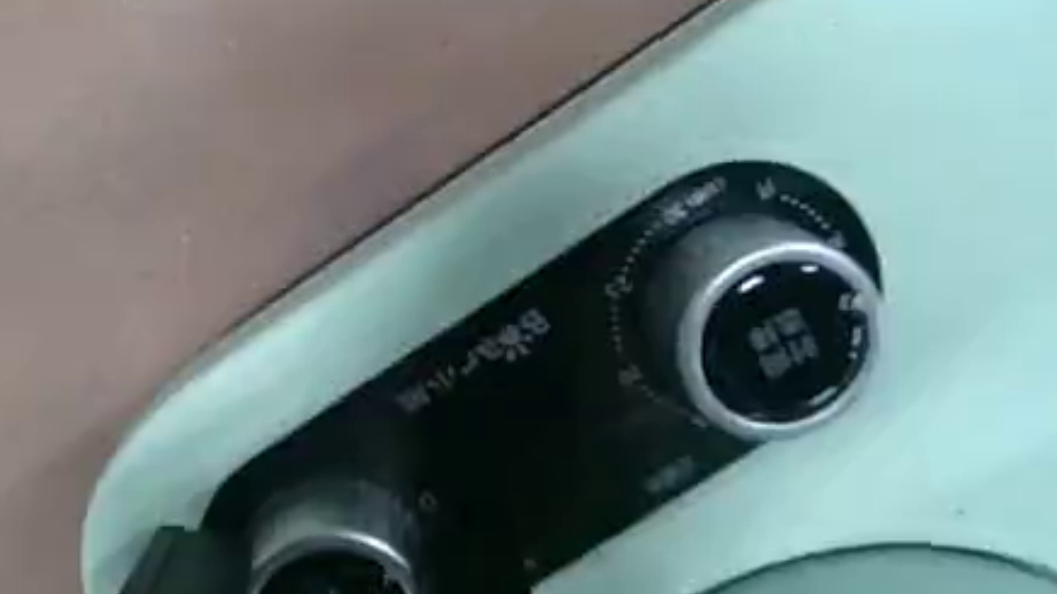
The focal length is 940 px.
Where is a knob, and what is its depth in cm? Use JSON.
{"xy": [762, 313], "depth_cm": 14.1}
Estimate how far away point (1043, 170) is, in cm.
15.7
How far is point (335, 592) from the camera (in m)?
0.152
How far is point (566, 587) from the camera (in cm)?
17.4
